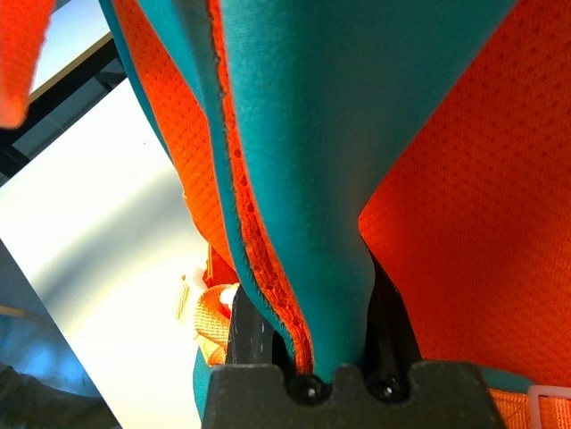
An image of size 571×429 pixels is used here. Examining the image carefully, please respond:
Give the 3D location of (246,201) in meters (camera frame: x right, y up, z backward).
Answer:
(-0.006, 0.002, -0.065)

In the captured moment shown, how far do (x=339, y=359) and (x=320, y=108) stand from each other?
50 mm

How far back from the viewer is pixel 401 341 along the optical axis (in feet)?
0.249

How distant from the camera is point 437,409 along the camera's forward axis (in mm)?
58

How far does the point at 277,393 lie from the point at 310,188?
37mm

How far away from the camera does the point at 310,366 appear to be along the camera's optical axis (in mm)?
75

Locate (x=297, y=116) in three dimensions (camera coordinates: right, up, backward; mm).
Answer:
(3, 15, -55)

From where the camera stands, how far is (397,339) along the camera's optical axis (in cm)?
7.6

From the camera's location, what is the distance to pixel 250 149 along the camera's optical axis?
5.8cm

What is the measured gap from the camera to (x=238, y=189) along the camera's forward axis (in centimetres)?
6.4

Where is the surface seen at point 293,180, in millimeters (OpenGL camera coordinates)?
(2, 6, -59)

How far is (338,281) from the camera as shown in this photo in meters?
0.067

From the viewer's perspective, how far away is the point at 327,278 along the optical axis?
6.7 cm

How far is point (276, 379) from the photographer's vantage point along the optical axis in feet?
0.215

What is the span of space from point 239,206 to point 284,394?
35 millimetres

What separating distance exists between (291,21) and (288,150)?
0.018 meters
